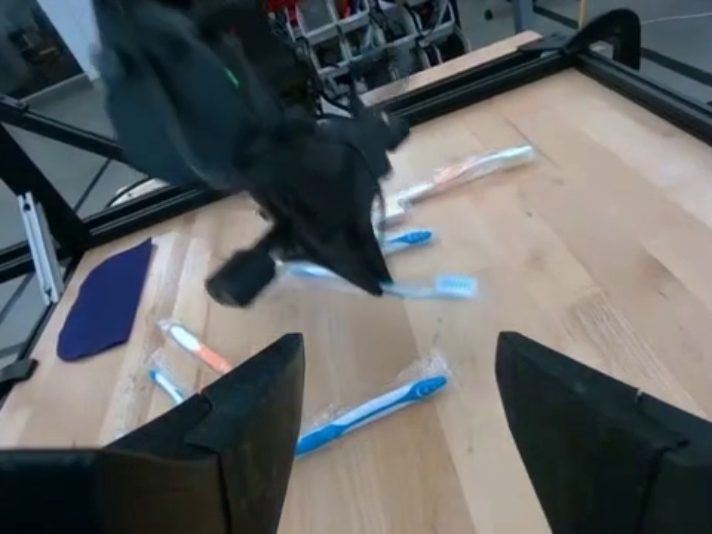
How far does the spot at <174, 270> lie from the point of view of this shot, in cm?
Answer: 56.6
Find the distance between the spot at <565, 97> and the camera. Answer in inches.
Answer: 22.2
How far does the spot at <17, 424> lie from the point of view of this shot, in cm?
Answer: 45.0
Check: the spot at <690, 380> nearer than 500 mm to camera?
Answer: Yes.
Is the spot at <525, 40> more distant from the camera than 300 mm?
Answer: Yes.
